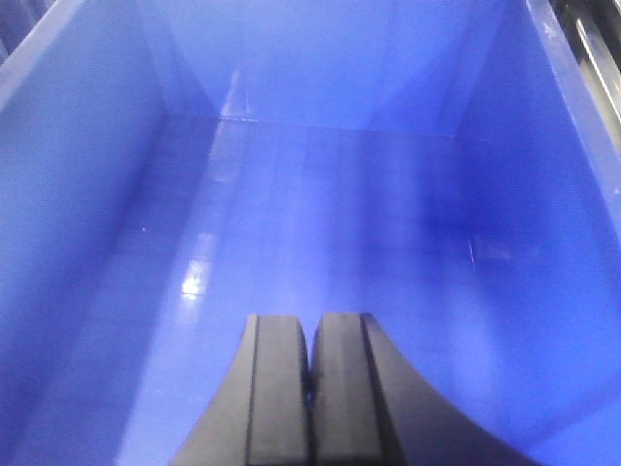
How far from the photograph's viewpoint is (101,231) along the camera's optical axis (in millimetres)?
382

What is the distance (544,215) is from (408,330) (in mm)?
133

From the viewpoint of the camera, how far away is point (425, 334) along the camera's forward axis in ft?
1.218

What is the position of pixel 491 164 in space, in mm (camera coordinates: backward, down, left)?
(-404, -44, -151)

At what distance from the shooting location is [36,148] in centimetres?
29.3

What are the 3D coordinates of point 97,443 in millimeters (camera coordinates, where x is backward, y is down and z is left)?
(-314, 146, 138)

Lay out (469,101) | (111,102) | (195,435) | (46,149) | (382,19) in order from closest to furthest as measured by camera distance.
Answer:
(195,435), (46,149), (111,102), (382,19), (469,101)

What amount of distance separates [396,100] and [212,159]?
19.3 cm

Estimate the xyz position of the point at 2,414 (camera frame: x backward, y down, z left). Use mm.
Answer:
(-279, 114, 178)

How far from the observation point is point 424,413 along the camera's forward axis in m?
0.078

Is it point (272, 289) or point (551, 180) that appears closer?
point (551, 180)

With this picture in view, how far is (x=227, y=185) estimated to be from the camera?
46.1cm

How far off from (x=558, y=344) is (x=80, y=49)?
14.11 inches

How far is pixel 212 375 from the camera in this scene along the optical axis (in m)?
0.346

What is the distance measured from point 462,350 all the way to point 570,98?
19.1 cm

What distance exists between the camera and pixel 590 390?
9.51 inches

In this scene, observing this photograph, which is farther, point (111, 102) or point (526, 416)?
point (111, 102)

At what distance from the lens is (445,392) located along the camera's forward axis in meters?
0.343

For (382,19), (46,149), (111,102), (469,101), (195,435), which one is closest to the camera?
(195,435)

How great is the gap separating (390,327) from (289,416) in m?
0.305

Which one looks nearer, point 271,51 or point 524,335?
point 524,335

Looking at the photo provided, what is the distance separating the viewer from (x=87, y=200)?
35.8cm
